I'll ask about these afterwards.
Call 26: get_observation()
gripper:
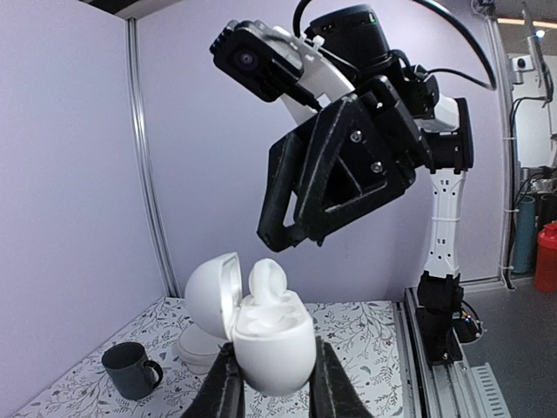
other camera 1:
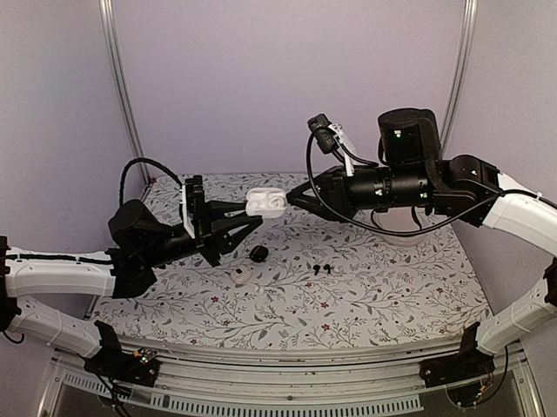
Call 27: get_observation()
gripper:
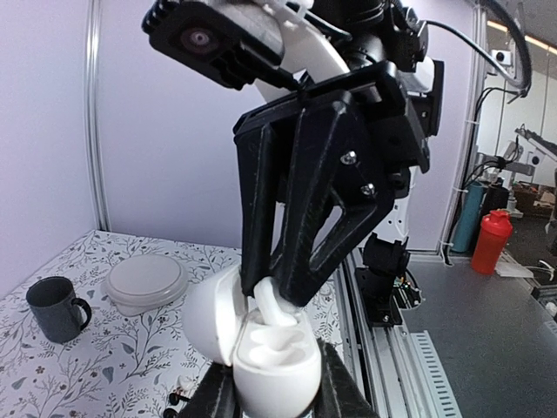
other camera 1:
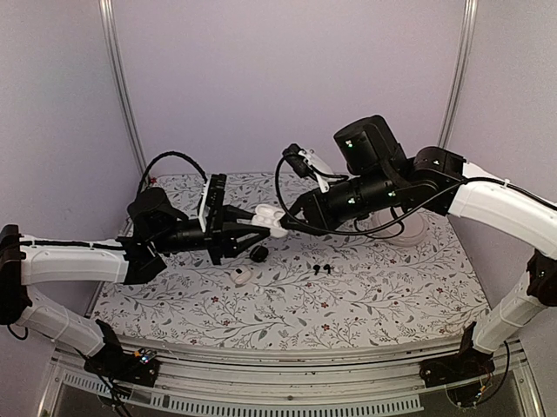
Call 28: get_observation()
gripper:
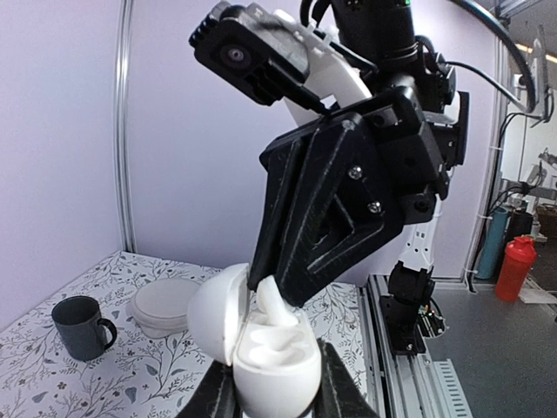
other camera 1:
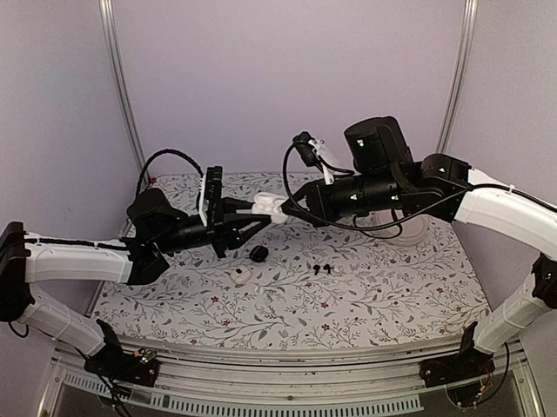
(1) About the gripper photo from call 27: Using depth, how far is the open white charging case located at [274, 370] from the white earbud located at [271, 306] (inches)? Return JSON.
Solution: {"value_in": 1.4}
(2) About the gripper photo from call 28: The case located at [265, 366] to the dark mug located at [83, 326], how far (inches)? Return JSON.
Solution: {"value_in": 18.0}
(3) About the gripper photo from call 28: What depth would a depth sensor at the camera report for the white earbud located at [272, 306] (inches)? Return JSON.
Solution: {"value_in": 3.9}
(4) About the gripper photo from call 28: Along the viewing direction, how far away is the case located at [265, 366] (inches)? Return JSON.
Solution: {"value_in": 2.8}
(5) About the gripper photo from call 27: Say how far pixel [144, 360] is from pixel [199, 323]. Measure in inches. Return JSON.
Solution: {"value_in": 16.6}
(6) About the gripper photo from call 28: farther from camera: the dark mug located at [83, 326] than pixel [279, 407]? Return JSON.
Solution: {"value": true}
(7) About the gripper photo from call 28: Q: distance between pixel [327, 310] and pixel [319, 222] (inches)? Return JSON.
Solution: {"value_in": 21.9}
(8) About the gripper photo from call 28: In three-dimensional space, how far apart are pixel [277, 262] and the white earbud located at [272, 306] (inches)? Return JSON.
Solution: {"value_in": 1.1}
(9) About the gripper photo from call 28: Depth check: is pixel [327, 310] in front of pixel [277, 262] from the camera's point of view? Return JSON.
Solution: {"value": false}
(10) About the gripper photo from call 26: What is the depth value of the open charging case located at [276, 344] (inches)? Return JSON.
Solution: {"value_in": 2.8}
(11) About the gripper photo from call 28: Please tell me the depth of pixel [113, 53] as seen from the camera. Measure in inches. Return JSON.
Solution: {"value_in": 27.1}
